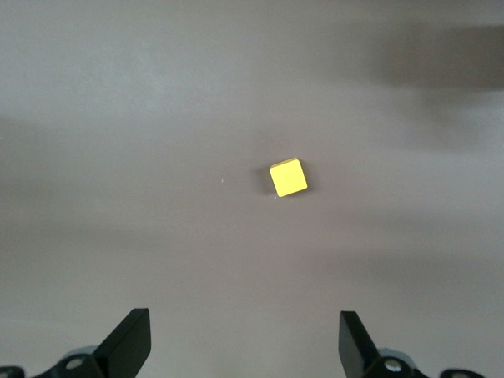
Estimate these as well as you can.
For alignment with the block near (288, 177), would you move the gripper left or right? The answer is right.
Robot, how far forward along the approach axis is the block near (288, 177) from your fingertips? Close to 37.0 centimetres.
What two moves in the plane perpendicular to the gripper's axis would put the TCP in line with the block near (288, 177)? Shift 4.5 centimetres to the right and 5.7 centimetres up.
